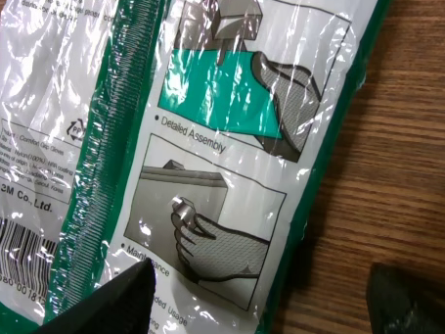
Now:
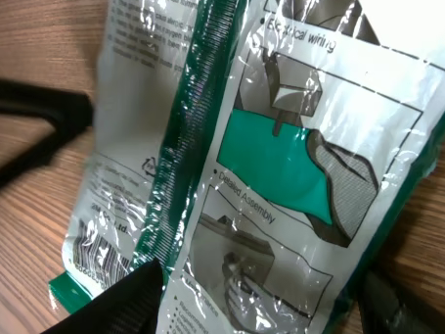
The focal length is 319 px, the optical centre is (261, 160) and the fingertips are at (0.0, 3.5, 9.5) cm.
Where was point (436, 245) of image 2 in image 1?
[356, 160]
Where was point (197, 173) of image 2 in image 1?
[136, 125]
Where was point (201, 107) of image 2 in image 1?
[138, 53]
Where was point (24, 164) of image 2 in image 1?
out of view
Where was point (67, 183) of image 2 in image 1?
out of view
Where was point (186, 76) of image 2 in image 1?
[118, 23]
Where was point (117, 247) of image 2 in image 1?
[39, 230]
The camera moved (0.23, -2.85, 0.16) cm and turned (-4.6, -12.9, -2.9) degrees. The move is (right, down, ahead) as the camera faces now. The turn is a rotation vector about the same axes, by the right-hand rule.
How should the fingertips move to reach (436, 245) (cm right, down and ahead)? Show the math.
Same point in image 1: (356, 160)
Lens distortion: small
Corrected for the turn = (356, 160) rotated by (4.6, 12.9, 2.9) degrees = (442, 140)
Shift in y = 140 - 245 = -105 px
Pixels from centre = 140 - 160 = -20 px
Depth = (focal length * move down - pixels from centre * move ahead) / shift = (319 * (-2.85) - (-20) * 0.16) / (-105) = (-909.15 - (-3.2)) / (-105) = -905.95 / (-105) = 8.6 cm
Right of the camera = (x - centre x) * depth / focal length = (436 - 261) * 8.6 / 319 = 4.7 cm
Down from the camera = (y - centre y) * depth / focal length = (245 - 160) * 8.6 / 319 = 2.3 cm
Offset = (right, down, depth) - fingertips = (4.7, 2.3, 8.6) - (0.0, 3.5, 9.5) = (4.7, -1.2, -0.9) cm
Is that point where the fingertips would close? maybe
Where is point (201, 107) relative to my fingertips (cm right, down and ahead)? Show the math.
Same point in image 1: (138, 53)
Lens distortion: small
Corrected for the turn = (138, 53) rotated by (4.6, 12.9, 2.9) degrees = (219, 26)
Shift in y = 26 - 107 = -81 px
Pixels from centre = 26 - 160 = -134 px
Depth = (focal length * move down - pixels from centre * move ahead) / shift = (319 * (-2.85) - (-134) * 0.16) / (-81) = (-909.15 - (-21.44)) / (-81) = -887.71 / (-81) = 11.0 cm
Right of the camera = (x - centre x) * depth / focal length = (201 - 261) * 11.0 / 319 = -2.1 cm
Down from the camera = (y - centre y) * depth / focal length = (107 - 160) * 11.0 / 319 = -1.8 cm
Offset = (right, down, depth) - fingertips = (-2.1, -1.8, 11.0) - (0.0, 3.5, 9.5) = (-2.1, -5.3, 1.5) cm
Is that point where the fingertips would close? no
